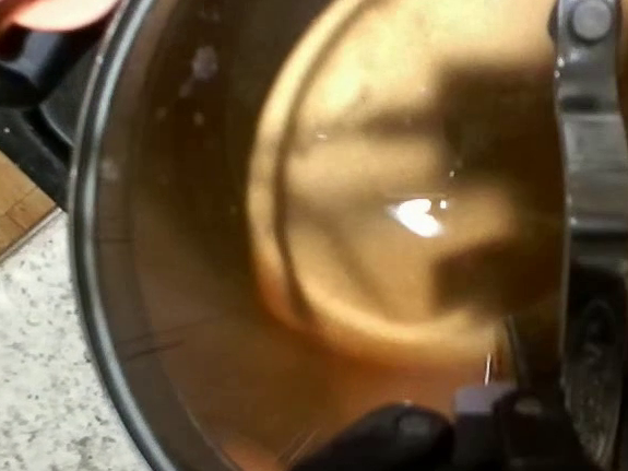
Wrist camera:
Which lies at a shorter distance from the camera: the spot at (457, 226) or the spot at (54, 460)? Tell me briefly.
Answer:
The closer one is the spot at (457, 226).
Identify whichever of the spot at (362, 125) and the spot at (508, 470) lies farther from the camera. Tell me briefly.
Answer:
It would be the spot at (362, 125).
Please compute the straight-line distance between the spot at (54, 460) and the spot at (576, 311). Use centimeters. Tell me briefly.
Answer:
Just about 43.3 centimeters.
